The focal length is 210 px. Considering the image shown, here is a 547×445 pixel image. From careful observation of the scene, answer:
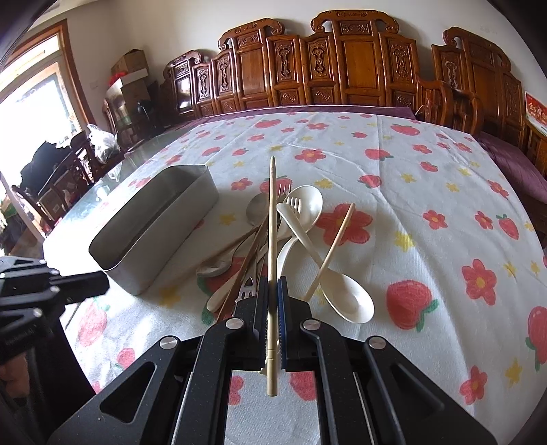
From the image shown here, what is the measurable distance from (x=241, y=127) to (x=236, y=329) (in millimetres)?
635

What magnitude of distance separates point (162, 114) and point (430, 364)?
2309 mm

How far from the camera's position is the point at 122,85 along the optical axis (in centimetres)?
118.3

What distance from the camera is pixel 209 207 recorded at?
0.301 m

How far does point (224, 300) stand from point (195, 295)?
0.131ft

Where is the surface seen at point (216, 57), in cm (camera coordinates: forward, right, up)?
(114.2, -41.8, 130.5)

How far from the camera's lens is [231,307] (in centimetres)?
18.7

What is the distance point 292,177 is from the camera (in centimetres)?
32.2

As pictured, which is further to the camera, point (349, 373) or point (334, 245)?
point (334, 245)

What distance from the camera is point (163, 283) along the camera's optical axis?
8.72 inches

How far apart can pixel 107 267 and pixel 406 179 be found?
0.479m

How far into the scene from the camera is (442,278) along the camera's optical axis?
154mm

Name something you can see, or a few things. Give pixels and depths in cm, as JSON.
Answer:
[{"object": "white spoon", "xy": [345, 297], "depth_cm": 16.8}, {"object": "pale chopstick", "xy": [271, 219], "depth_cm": 15.7}]

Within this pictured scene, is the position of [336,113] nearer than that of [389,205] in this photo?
No

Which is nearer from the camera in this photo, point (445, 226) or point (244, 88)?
point (445, 226)

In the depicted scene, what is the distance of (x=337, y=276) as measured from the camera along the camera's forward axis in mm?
182

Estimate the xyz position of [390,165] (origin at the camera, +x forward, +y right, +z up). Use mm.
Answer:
(300, 196, 109)

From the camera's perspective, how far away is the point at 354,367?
6.5 centimetres
